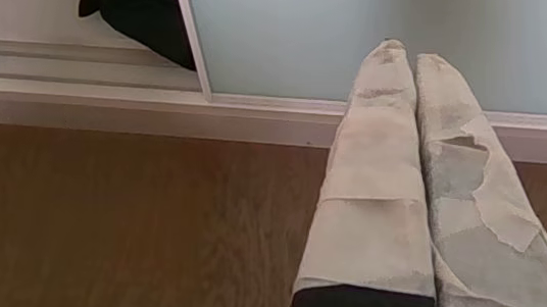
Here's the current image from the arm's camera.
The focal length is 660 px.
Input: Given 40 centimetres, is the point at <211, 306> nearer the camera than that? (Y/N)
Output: N
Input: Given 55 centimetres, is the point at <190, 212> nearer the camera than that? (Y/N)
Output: N
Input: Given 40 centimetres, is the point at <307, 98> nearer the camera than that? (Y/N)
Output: N
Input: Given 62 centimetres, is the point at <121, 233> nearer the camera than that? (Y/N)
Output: N
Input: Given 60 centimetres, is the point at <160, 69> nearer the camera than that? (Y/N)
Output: N
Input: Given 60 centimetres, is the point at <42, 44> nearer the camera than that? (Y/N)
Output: N
